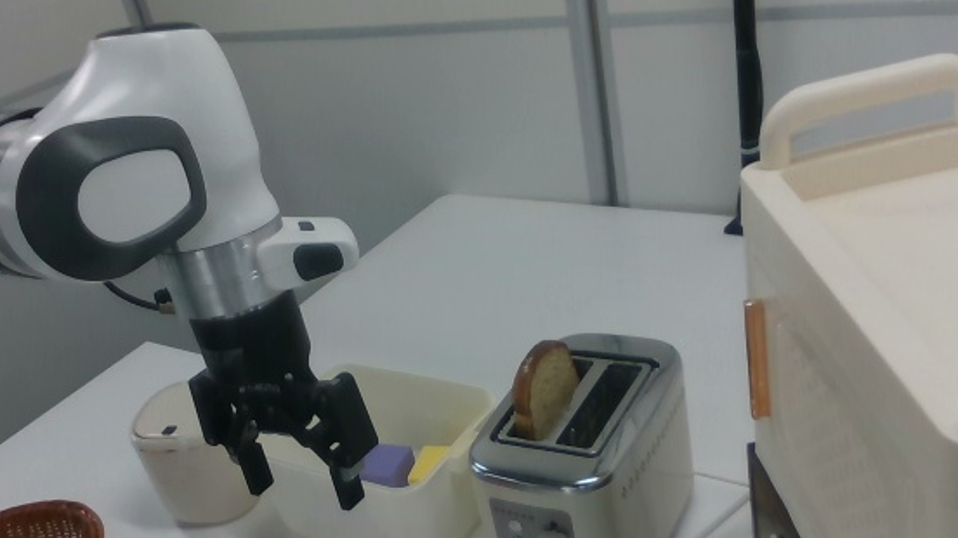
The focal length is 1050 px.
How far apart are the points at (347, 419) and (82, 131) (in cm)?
25.2
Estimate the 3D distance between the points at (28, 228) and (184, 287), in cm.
12.2
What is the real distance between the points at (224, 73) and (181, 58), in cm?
3.3
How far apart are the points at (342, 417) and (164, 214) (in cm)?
18.6
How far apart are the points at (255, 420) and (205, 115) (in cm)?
22.9
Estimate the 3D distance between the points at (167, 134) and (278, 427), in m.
0.231
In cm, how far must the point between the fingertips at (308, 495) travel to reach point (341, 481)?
5.6
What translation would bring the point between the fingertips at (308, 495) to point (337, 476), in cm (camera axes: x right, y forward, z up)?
2.6, -5.0, 1.8
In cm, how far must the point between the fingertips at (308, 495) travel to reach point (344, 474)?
6.1
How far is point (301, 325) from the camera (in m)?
0.730
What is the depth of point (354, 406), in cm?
72.5
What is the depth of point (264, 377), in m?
0.713
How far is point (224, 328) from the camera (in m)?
0.698
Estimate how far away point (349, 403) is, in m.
0.723
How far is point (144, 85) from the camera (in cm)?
61.5
